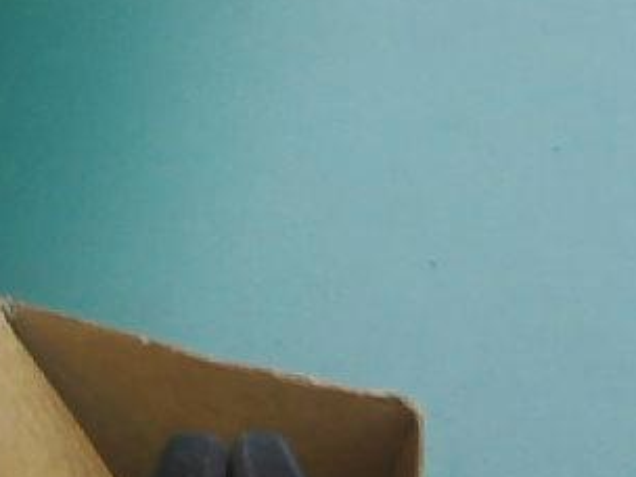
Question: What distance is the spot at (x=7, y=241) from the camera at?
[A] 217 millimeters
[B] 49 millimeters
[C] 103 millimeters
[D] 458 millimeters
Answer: [D] 458 millimeters

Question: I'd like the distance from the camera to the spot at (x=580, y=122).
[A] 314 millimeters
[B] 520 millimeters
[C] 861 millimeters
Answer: [B] 520 millimeters

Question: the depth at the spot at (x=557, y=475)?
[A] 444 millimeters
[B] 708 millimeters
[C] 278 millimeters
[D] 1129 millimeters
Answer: [A] 444 millimeters

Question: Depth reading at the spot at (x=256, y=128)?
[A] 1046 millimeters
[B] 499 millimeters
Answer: [B] 499 millimeters

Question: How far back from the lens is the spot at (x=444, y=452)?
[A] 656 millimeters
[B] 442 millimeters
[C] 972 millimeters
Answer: [B] 442 millimeters

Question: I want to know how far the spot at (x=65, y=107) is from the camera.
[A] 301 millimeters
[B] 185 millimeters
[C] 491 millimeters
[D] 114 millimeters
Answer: [C] 491 millimeters

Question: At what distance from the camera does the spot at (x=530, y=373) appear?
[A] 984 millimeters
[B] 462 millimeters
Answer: [B] 462 millimeters

